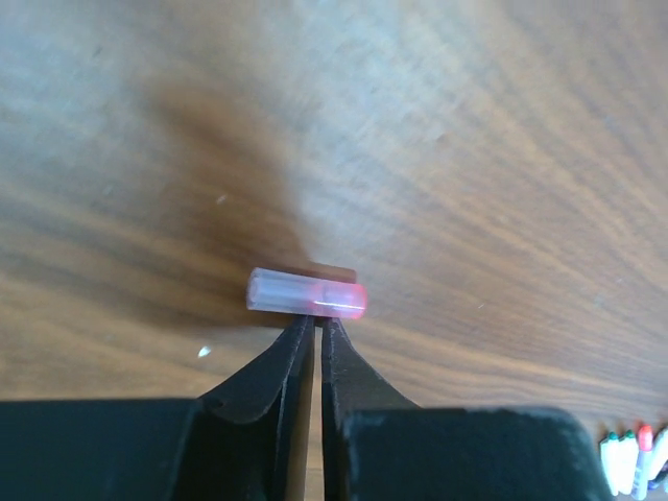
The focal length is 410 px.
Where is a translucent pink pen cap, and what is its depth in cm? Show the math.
Position in the image: (275, 291)
Opposite edges: (247, 288), (366, 299)
Size in pixels = sqrt((366 - 247)^2 + (299 - 288)^2) = 120 px
Real size ≈ 4.2 cm
Distance from the camera = focal length * real size / size in pixels = 410 * 4.2 / 120 = 14.3 cm
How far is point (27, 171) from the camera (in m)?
0.099
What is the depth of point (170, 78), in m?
0.096
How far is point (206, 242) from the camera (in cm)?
12.2
